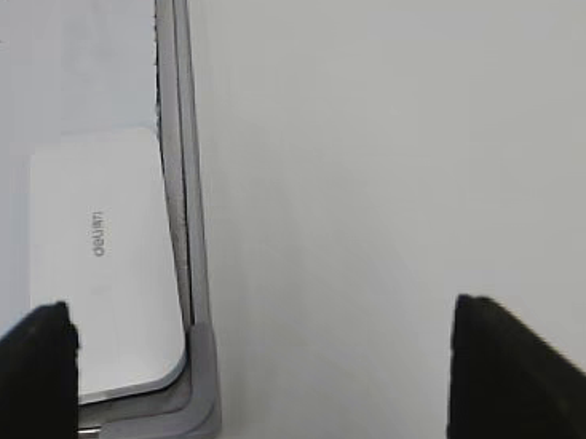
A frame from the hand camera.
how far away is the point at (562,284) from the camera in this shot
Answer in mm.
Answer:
Roughly 368 mm.
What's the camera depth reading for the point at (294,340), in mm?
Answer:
I'd say 351 mm.
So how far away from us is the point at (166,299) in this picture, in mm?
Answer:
Estimated at 326 mm.
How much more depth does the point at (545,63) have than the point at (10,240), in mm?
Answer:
By about 83 mm.
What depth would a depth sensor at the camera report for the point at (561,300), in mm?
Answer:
It's 364 mm away.
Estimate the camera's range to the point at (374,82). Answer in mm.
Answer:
The depth is 438 mm.
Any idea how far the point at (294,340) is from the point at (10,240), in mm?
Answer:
Roughly 141 mm in a straight line.
